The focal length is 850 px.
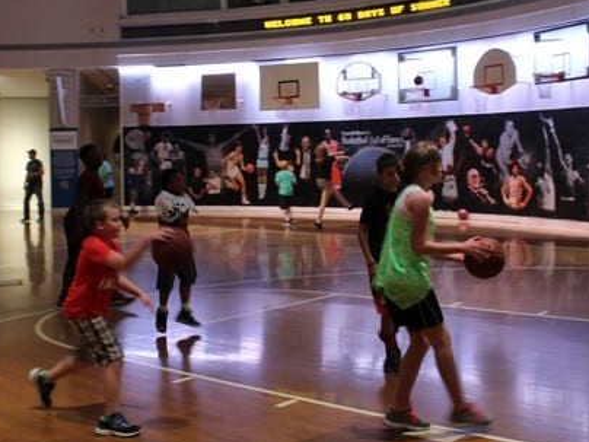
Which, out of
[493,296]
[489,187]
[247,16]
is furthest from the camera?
[247,16]

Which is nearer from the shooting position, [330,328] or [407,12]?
[330,328]

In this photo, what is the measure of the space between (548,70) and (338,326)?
36.1 feet

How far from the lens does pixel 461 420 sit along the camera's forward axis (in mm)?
5229

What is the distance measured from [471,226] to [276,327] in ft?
36.6

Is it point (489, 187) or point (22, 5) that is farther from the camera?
point (22, 5)

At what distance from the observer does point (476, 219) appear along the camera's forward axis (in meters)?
19.6

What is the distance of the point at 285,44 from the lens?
22306 millimetres

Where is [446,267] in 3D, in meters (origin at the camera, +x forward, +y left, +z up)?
(12.28, -2.17, -0.66)

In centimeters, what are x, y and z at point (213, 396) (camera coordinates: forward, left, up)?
(605, 57, -122)

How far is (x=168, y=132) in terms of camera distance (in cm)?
2420

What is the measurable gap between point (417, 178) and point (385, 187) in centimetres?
135

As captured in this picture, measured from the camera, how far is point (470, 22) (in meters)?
18.6

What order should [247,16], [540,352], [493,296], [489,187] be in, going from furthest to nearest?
[247,16], [489,187], [493,296], [540,352]

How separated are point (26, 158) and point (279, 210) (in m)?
10.8

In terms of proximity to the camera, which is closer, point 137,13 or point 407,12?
point 407,12

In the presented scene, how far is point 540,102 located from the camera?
17.9 meters

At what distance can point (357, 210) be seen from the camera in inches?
886

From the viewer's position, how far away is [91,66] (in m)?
24.1

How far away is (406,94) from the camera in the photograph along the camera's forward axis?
68.2 ft

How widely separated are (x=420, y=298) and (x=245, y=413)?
1.45m

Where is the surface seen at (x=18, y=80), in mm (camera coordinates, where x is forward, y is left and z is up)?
(26359, 8646, 4376)

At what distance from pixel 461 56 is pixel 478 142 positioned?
2.06 metres
